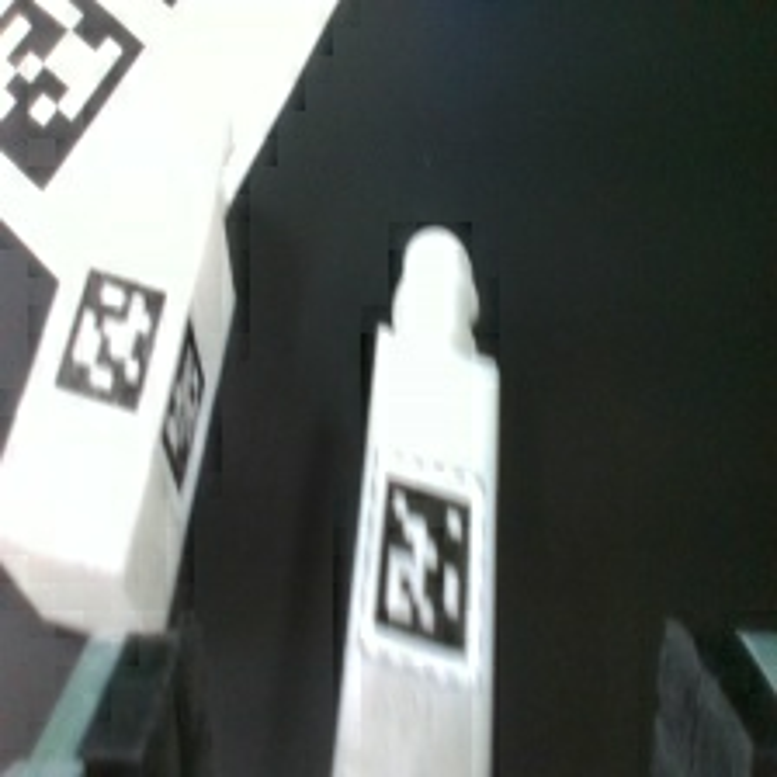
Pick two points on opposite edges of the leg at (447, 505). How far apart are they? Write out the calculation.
True size ≈ 3.0 cm
Endpoints: (364, 504), (495, 506)
Size in the image = √((495 − 364)² + (506 − 504)²) = 131 px
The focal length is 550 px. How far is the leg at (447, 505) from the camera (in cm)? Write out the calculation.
Depth = focal length × true size / size in the image = 550 × 3.0 / 131 = 12.6 cm
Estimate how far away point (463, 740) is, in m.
0.109
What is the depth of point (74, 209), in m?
0.173
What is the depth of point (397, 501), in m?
0.123
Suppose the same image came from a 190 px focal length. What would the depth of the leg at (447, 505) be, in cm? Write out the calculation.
Depth = focal length × true size / size in the image = 190 × 3.0 / 131 = 4.4 cm
